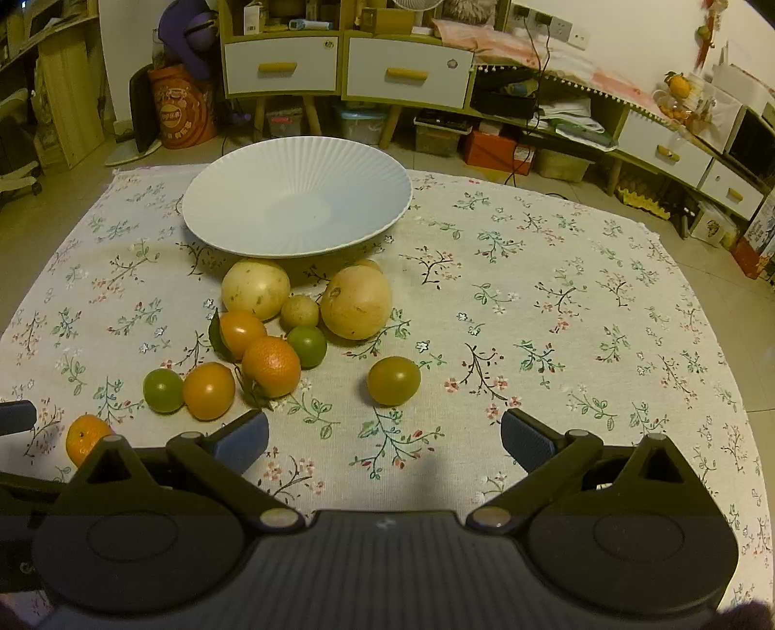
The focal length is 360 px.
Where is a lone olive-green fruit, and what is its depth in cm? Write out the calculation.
Position in the image: (394, 381)
Edges: (366, 381), (420, 381)
Size in pixels = 420 - 366 = 54 px
Real size ≈ 3.2 cm
Distance = focal length · real size / size in pixels = 360 · 3.2 / 54 = 21.3 cm
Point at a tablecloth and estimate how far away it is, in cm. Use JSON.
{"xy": [557, 315], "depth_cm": 27.8}
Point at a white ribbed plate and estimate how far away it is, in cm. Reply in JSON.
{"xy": [296, 209], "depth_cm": 33.4}
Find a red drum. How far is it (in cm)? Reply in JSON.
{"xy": [182, 109], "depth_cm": 96.5}
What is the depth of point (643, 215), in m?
1.09
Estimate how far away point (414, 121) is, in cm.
101.5
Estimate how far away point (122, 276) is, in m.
0.27
